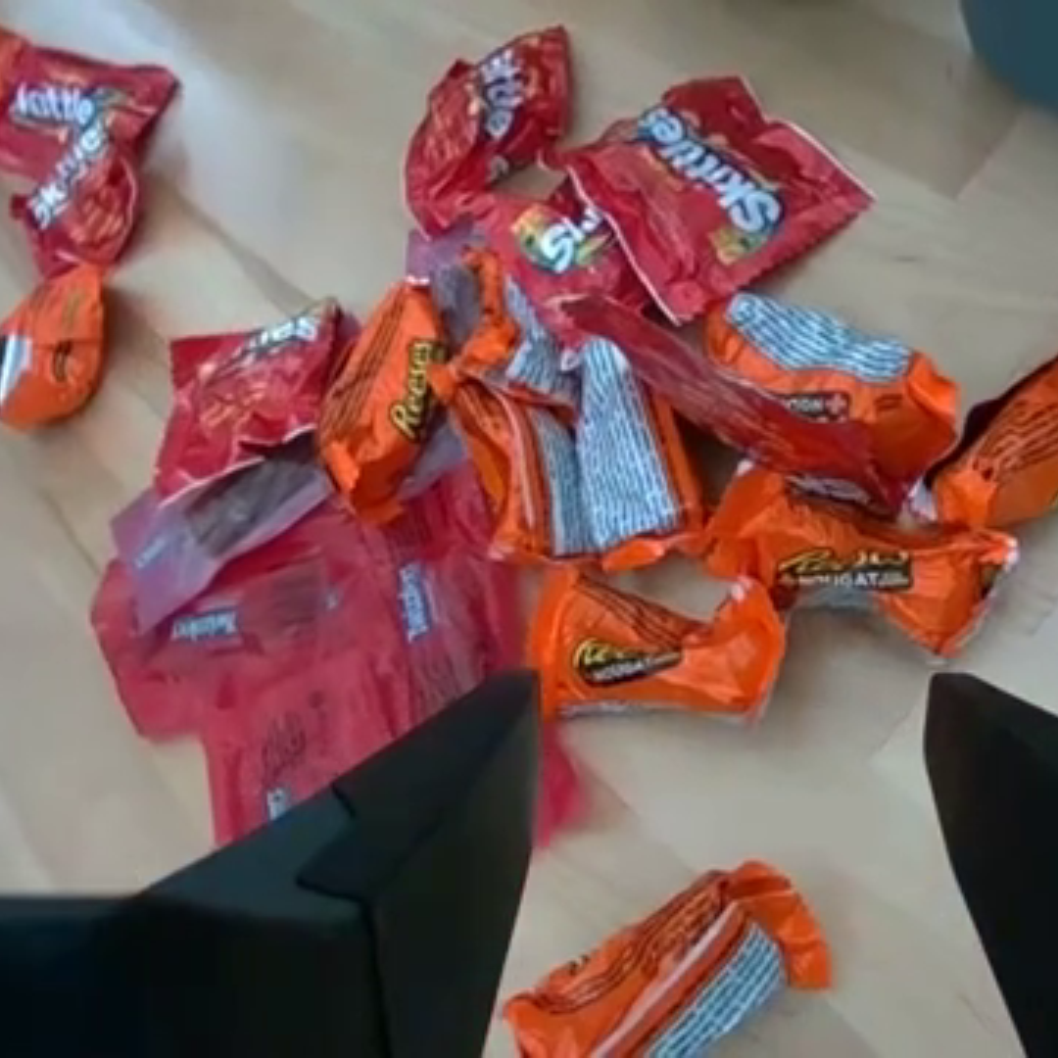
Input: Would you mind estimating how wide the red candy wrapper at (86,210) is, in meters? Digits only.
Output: 0.06
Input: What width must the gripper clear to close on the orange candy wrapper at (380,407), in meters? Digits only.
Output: 0.03
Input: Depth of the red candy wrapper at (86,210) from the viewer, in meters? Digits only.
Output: 0.38
